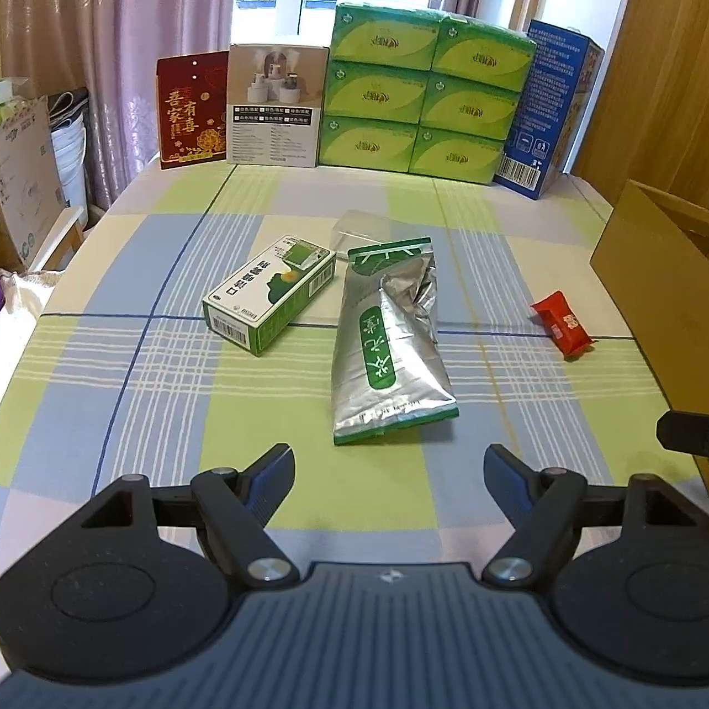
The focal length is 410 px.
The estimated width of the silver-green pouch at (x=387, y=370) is 3 inches.
